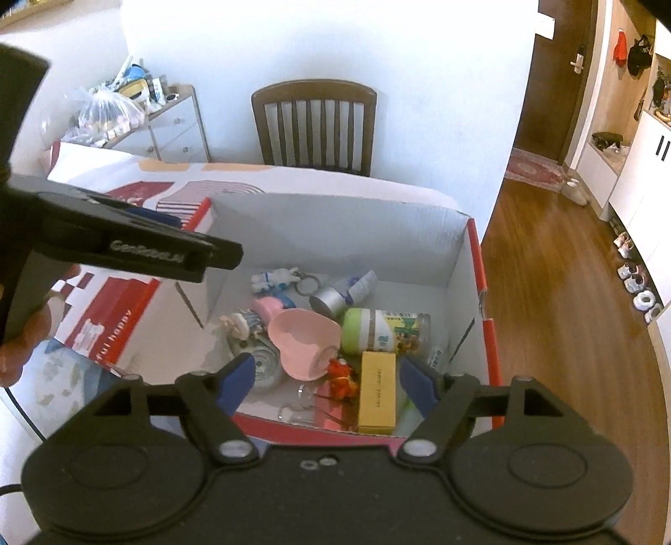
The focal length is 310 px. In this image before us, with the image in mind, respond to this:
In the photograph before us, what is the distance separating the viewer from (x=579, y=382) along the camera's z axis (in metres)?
0.989

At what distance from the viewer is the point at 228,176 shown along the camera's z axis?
1.808ft

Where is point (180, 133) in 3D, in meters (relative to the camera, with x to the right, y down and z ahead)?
(-0.609, -0.630, 1.075)

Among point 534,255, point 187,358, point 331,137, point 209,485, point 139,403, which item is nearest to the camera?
point 209,485

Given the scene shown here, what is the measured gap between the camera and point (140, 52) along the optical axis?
91.7cm

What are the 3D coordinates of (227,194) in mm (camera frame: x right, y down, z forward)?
(-108, -99, 313)

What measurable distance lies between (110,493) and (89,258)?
9.2 centimetres

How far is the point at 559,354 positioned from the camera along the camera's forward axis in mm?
1087

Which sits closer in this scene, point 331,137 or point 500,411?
point 500,411

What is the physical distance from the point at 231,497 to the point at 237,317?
26.1 cm

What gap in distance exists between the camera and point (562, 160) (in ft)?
6.882

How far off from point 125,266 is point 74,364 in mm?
338

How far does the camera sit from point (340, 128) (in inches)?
42.79

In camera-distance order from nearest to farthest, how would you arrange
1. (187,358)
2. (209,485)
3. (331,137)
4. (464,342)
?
(209,485) < (464,342) < (187,358) < (331,137)

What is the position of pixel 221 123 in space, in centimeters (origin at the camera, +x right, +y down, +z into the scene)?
(-47.0, -71.2, 117.7)

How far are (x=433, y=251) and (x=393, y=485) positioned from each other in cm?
30.3

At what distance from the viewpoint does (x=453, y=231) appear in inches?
11.70

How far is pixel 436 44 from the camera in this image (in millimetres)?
754

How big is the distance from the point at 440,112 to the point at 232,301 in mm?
1011

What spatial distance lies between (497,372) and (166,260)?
0.202 metres

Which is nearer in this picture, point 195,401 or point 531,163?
point 195,401

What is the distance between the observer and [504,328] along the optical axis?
1.198 meters

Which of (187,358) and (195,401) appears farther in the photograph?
(187,358)
